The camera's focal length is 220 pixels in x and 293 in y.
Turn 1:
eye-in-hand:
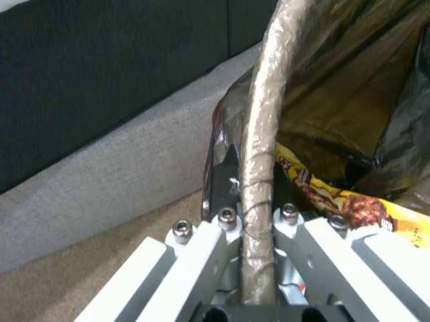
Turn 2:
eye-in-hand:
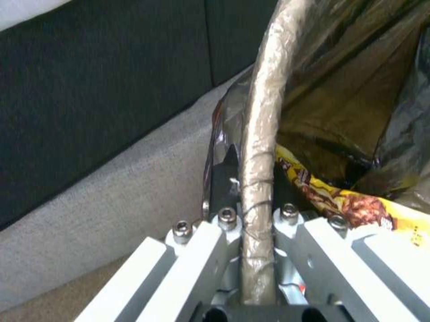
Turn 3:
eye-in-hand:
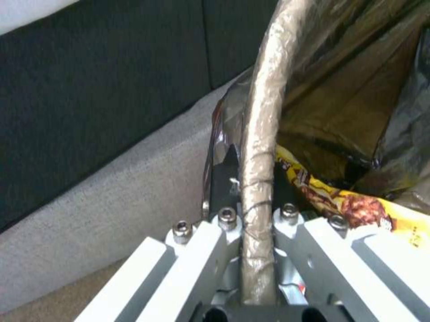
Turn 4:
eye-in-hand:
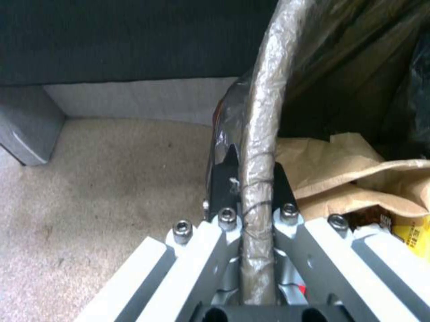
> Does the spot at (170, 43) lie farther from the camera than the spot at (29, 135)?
No
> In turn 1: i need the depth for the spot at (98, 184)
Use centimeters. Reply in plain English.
The camera's distance to the spot at (98, 184) comes out to 35.1 cm.
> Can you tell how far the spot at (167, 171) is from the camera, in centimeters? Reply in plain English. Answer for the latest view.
Measured from the camera, the spot at (167, 171) is 50.5 cm away.
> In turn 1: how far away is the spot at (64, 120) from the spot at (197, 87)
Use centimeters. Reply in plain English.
The spot at (64, 120) lies at a distance from the spot at (197, 87) of about 18.6 cm.
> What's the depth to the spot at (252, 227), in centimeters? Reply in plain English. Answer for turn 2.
Seen from the camera, the spot at (252, 227) lies at a depth of 9.6 cm.
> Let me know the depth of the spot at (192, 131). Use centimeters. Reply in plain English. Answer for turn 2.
Looking through the camera, the spot at (192, 131) is about 30.5 cm away.
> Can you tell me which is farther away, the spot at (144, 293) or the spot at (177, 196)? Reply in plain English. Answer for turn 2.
Depth comparison of the spot at (144, 293) and the spot at (177, 196): the farther is the spot at (177, 196).
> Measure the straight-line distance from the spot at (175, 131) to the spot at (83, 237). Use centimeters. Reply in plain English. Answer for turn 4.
The distance separating the spot at (175, 131) and the spot at (83, 237) is roughly 26.8 cm.
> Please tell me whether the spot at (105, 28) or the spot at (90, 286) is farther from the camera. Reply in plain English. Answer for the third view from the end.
Between the spot at (105, 28) and the spot at (90, 286), the more distant from the lens is the spot at (90, 286).
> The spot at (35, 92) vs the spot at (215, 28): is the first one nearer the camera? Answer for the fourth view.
No
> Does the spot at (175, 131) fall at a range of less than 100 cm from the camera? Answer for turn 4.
Yes
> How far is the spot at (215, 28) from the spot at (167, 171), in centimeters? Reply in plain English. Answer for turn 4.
The estimated distance from the spot at (167, 171) to the spot at (215, 28) is 31.6 cm.
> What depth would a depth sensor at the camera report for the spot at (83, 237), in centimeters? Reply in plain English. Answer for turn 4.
From the look of it, the spot at (83, 237) is 44.8 cm from the camera.
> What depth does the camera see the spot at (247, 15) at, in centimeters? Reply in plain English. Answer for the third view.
The range from the camera to the spot at (247, 15) is 28.6 cm.
